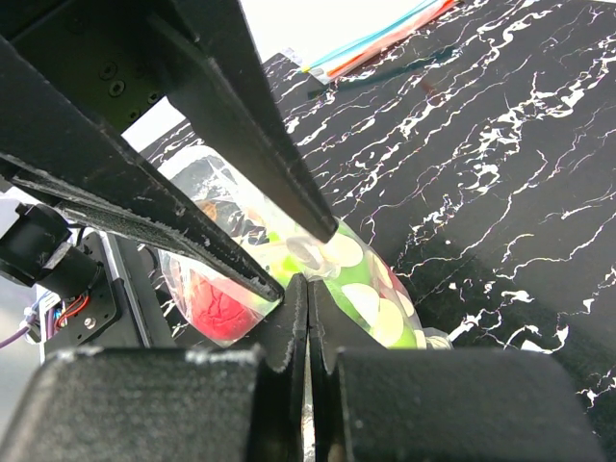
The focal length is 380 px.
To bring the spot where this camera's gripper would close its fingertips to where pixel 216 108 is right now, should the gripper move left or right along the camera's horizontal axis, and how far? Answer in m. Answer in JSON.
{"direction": "left", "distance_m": 0.024}

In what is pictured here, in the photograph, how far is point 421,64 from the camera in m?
0.562

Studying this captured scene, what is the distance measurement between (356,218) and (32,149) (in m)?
0.376

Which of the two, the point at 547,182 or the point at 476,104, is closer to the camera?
the point at 547,182

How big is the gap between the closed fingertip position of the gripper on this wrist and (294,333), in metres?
0.061

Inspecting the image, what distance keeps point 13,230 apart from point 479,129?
21.30 inches

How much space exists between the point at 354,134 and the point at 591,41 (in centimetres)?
31.0

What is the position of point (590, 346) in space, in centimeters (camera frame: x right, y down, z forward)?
(20.9, 8.3, 27.9)

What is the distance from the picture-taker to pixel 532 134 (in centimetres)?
41.2

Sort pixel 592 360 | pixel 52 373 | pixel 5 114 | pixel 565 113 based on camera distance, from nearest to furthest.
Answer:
pixel 52 373 < pixel 5 114 < pixel 592 360 < pixel 565 113

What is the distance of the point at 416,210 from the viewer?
16.09 inches

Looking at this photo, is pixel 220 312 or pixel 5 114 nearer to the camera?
pixel 5 114

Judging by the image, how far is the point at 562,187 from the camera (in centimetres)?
36.3

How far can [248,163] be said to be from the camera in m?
0.120

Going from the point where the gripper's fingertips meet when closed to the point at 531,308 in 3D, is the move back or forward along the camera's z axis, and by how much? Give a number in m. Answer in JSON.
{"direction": "forward", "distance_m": 0.159}

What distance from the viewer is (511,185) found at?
1.260 ft

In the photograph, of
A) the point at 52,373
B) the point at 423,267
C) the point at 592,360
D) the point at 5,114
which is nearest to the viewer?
the point at 52,373

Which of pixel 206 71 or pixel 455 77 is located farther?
pixel 455 77

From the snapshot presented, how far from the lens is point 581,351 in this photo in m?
0.279

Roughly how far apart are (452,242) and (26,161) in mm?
357

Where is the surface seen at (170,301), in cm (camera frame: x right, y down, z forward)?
(-17.2, 8.1, 45.9)

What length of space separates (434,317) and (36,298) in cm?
57.1

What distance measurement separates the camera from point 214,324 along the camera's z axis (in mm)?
281

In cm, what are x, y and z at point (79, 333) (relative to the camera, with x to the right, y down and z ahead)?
(-29.2, 12.4, 46.9)

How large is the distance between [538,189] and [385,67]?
32.7 centimetres

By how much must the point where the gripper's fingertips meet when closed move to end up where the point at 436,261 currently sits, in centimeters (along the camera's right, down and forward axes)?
(12.2, 0.6, 21.5)

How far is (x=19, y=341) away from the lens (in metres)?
0.517
